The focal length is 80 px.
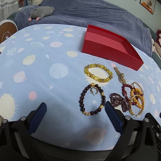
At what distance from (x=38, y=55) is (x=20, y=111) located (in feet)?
0.542

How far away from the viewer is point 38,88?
14.0 centimetres

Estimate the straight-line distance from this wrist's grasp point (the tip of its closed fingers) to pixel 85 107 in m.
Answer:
0.027

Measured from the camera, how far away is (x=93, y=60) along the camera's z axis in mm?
222

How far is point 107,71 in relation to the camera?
20.6 cm

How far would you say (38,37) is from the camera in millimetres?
264

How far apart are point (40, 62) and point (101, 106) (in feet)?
0.609

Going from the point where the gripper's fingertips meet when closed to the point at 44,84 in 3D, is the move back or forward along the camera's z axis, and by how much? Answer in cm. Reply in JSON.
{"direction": "forward", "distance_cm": 1.9}

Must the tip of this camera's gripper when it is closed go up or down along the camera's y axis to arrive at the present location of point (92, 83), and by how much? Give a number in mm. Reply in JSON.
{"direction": "up", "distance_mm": 28}

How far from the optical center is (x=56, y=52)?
0.709ft

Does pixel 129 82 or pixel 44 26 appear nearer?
pixel 129 82

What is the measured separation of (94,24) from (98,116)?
3.266ft

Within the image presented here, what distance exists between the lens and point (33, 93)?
0.430 ft

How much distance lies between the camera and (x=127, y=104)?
0.506 ft

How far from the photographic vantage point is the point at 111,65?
228mm

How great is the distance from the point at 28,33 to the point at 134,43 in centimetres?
121.3

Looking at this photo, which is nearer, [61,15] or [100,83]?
[100,83]

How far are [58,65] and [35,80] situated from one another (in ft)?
0.224

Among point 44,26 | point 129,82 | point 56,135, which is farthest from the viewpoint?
point 44,26

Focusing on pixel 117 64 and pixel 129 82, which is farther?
pixel 117 64

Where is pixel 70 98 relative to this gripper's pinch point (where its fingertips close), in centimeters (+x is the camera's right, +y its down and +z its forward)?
(-1.0, 0.0, 1.3)

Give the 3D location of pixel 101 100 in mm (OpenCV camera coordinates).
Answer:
(45, 43, 152)

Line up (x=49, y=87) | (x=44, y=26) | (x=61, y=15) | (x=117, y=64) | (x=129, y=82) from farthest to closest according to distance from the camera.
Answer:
1. (x=61, y=15)
2. (x=44, y=26)
3. (x=117, y=64)
4. (x=129, y=82)
5. (x=49, y=87)

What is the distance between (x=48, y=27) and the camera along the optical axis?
1.189ft

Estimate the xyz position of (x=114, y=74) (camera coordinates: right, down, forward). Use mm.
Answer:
(99, -17, 208)

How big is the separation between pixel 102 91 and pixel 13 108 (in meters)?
0.195

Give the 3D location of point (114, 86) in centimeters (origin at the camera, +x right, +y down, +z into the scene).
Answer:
(8.8, 1.6, 18.2)
